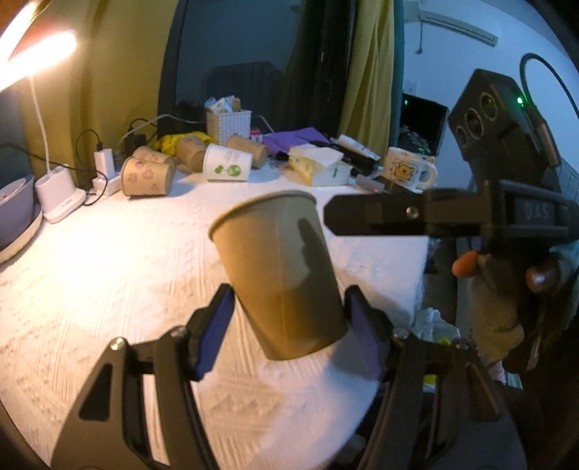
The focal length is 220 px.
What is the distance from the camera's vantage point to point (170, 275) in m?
0.204

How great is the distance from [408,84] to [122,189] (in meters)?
2.179

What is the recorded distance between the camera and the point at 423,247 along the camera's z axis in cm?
29.9

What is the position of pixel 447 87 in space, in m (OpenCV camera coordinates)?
(1.467, -1.341, 1.286)

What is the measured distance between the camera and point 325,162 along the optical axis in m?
0.391

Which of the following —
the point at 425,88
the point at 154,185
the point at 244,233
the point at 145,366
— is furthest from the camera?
the point at 425,88

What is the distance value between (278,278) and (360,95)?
1.184m

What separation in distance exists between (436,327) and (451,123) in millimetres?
733

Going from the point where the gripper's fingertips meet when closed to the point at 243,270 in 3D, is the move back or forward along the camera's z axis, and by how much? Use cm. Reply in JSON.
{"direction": "back", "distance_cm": 2.4}

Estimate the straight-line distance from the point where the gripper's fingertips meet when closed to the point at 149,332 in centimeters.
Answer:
12.8

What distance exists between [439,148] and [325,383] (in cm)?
197.3

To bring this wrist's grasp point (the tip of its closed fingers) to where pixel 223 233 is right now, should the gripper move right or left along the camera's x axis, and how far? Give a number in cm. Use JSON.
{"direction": "left", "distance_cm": 3.3}

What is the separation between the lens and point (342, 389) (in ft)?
0.434

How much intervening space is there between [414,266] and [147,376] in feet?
1.042

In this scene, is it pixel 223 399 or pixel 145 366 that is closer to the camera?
pixel 145 366

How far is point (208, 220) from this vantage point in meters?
0.296

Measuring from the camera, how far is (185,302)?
0.598ft

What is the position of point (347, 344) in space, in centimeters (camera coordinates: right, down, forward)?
(5.0, 9.4, 16.7)

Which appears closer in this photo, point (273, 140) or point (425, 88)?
point (273, 140)

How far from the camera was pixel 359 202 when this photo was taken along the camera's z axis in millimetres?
96

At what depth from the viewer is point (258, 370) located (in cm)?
14.1

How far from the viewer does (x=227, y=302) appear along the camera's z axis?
109mm

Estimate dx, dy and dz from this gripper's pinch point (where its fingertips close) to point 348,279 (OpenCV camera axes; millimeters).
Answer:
(67, 15, 101)

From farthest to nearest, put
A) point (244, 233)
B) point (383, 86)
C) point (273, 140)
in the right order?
point (383, 86), point (273, 140), point (244, 233)

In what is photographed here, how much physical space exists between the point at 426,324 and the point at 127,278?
0.694m

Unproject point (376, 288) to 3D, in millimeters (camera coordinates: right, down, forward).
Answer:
(96, 60, 223)
